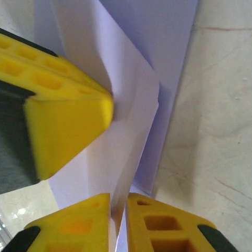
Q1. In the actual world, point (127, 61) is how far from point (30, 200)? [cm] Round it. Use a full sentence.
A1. The distance of point (127, 61) from point (30, 200) is about 16 centimeters.

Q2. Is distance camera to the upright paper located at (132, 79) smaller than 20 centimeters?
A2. Yes

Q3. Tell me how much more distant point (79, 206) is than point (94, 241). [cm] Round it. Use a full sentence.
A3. In this image, point (79, 206) is behind point (94, 241) by roughly 2 centimeters.

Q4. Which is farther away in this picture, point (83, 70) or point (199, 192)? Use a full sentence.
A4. From the camera's viewpoint, the farther of point (83, 70) and point (199, 192) is point (83, 70).

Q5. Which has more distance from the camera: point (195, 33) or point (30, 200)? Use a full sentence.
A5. When point (30, 200) and point (195, 33) are compared by camera distance, the farther is point (30, 200).

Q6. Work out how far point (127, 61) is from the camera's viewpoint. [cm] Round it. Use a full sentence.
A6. The distance from the camera to point (127, 61) is 8 centimeters.

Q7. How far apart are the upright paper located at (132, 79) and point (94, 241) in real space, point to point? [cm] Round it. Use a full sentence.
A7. Going straight from the upright paper located at (132, 79) to point (94, 241) covers 6 centimeters.

